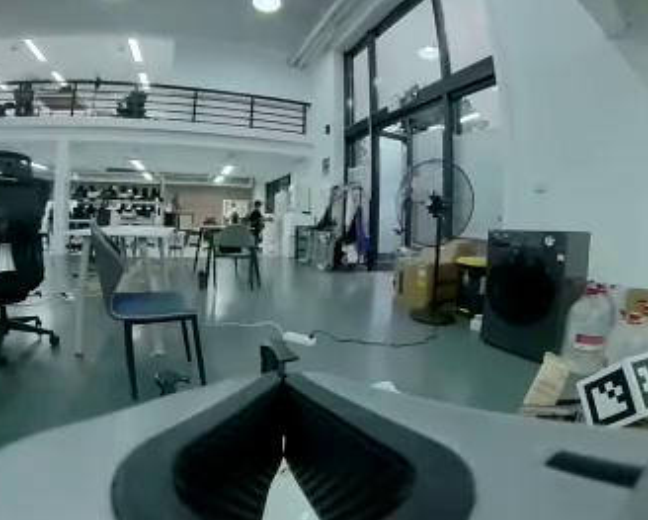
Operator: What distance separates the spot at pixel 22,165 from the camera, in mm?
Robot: 1053
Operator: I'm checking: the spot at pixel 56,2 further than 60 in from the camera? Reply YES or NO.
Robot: YES.
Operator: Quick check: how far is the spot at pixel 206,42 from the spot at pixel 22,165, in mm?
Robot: 6029
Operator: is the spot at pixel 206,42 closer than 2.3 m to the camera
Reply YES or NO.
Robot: NO.
